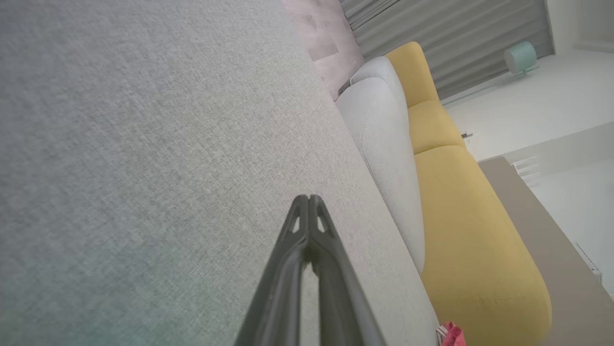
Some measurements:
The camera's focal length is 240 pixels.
Q1. how far away is the mustard-yellow sofa at (461, 230) from the camera in this shot
(A) 930mm
(B) 1370mm
A1. (A)

Q2. Depth order question: does the point at (118, 220) come after the point at (396, 129) going away from the camera?
(A) Yes
(B) No
A2. (B)

Q3. Is the point at (265, 32) further back in the scene than the point at (372, 71)?
(A) Yes
(B) No
A3. (B)

Q4. camera to the point at (456, 118) distance pls
(A) 1425mm
(B) 4573mm
(C) 2553mm
A4. (C)

Q5. Determine the distance from the mustard-yellow sofa at (461, 230) to the point at (103, 38).
(A) 1126mm
(B) 2284mm
A5. (A)

